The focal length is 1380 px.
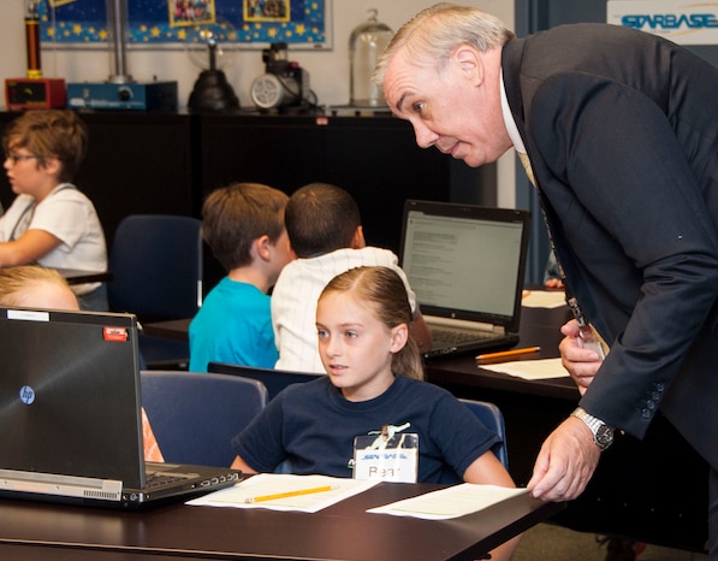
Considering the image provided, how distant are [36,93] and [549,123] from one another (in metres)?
4.93

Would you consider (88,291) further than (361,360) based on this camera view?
Yes

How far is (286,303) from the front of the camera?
11.2 feet

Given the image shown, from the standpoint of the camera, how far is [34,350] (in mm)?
2218

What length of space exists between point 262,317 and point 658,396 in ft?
6.08

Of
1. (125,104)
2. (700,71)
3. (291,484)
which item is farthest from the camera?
(125,104)

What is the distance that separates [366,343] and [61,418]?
0.73 metres

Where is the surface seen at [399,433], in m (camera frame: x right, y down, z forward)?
(0.08, 0.29, 2.65)

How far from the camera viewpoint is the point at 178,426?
9.61 ft

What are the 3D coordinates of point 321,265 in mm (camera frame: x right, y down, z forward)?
(-93, -37, 3430)

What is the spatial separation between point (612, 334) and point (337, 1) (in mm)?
4540

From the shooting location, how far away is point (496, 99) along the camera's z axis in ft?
6.80

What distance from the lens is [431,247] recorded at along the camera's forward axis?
3.97 m

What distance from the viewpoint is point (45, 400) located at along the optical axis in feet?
7.32

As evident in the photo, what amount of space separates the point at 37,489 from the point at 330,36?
172 inches

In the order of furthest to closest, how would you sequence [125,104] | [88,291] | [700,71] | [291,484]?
[125,104]
[88,291]
[291,484]
[700,71]

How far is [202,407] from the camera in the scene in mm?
2913

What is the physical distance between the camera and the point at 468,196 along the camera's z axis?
592 centimetres

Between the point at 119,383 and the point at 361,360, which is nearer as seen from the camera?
the point at 119,383

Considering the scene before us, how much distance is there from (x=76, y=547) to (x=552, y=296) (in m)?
2.53

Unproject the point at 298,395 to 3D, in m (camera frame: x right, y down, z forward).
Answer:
(-0.12, 0.23, 2.77)

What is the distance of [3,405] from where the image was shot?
7.47 ft

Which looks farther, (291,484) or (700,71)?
(291,484)
